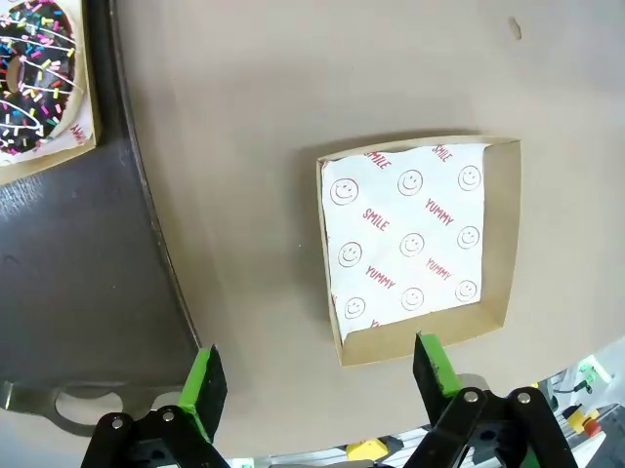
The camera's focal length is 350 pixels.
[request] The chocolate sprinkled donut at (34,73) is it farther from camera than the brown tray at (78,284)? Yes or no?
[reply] no
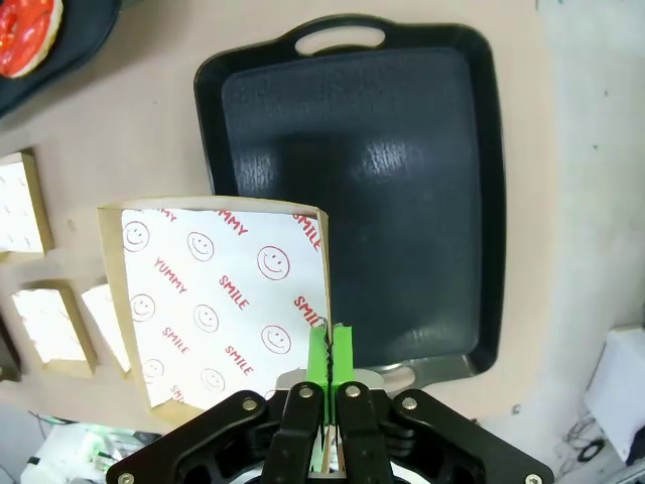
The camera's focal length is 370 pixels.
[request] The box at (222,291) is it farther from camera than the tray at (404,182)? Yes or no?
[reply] no
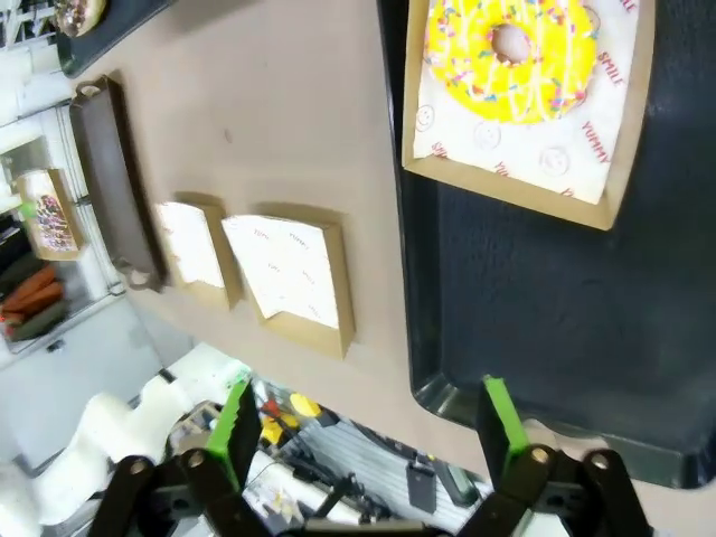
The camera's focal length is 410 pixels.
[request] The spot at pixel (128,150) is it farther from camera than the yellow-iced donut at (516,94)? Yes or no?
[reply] yes
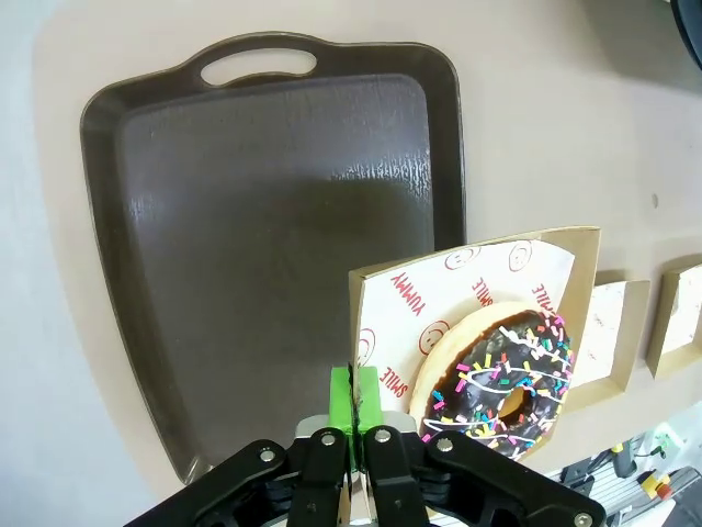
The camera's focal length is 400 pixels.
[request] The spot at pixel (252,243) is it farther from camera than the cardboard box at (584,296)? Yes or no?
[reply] yes
